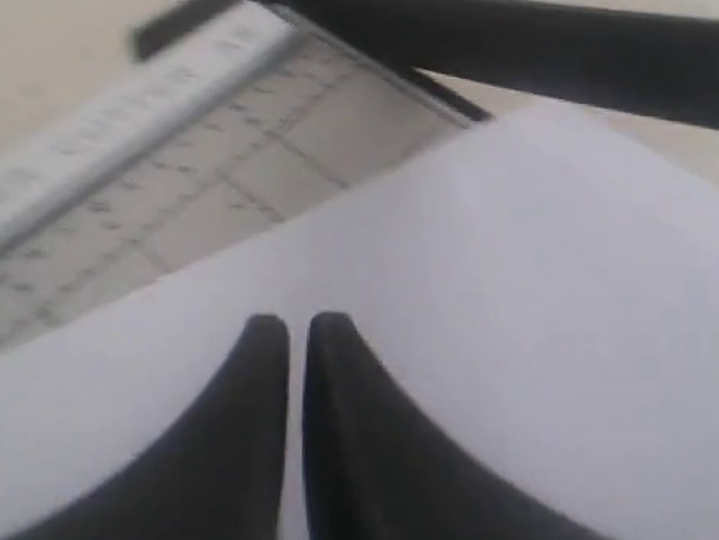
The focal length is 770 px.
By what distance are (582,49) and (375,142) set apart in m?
0.06

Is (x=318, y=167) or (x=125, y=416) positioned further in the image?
(x=318, y=167)

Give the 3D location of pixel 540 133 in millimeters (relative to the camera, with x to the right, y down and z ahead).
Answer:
(51, -39, 222)

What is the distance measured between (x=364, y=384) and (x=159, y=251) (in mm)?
108

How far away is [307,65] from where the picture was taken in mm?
229

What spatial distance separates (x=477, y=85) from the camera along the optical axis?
232 mm

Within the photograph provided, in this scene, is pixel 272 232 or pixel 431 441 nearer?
pixel 431 441

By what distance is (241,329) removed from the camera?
0.18m

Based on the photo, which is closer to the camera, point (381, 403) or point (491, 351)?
point (381, 403)

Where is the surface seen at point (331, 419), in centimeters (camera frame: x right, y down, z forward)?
(-0.3, 1.6, 8.6)

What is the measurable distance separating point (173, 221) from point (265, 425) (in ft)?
0.39

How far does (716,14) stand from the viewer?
0.31 m

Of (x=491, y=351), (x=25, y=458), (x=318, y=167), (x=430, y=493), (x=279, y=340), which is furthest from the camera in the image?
(x=318, y=167)

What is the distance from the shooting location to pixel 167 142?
206 millimetres

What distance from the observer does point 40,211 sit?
0.609ft

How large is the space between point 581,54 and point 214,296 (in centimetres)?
11.0

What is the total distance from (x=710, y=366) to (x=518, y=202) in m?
0.06

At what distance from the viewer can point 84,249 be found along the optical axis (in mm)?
185

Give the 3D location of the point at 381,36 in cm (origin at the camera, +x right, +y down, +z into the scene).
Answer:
(0.7, -7.1, 23.4)

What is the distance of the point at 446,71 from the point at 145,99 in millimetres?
87

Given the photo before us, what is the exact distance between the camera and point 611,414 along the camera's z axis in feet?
0.58

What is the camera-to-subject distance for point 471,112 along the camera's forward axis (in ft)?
0.74

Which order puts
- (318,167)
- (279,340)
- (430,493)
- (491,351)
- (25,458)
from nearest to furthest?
(430,493), (279,340), (25,458), (491,351), (318,167)
